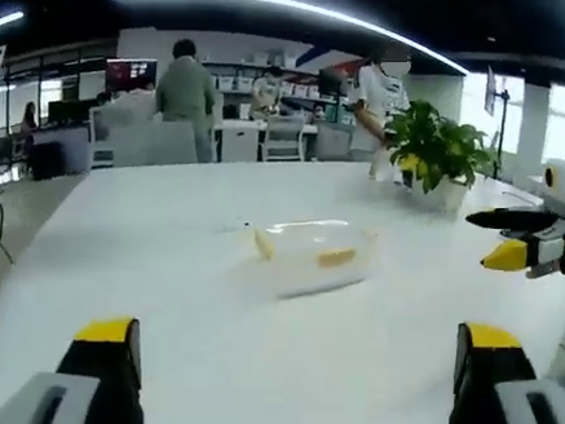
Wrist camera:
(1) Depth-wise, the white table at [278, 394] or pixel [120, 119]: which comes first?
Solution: The white table at [278, 394].
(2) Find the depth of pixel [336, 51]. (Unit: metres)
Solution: 5.834 metres.
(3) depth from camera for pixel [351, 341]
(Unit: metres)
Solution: 0.301 metres.
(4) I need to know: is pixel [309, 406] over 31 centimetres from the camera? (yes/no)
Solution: No.
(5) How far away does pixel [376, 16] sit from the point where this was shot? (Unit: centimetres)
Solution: 352.1 centimetres.
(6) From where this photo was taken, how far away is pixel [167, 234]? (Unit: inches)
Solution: 20.4 inches.
